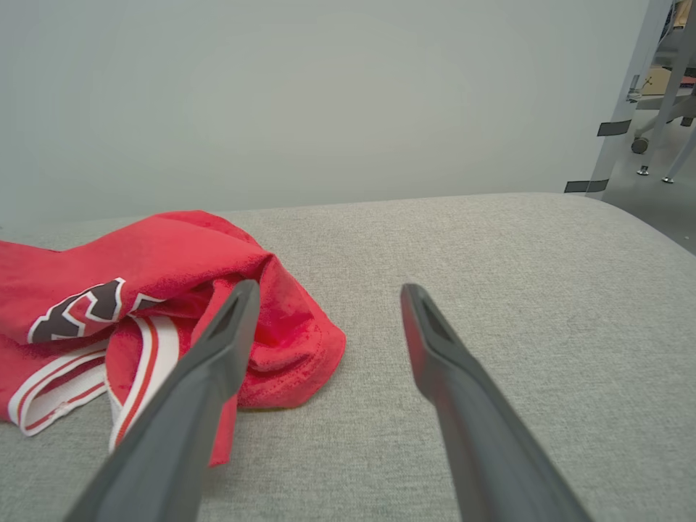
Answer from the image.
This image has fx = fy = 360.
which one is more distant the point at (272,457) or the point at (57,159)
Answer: the point at (57,159)
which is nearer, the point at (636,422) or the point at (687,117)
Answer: the point at (636,422)
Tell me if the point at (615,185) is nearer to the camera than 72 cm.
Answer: no
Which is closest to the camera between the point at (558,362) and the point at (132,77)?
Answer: the point at (558,362)
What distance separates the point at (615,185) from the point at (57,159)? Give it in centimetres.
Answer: 174.1 cm
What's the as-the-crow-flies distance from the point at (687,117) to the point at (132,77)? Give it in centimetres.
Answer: 232.0 cm
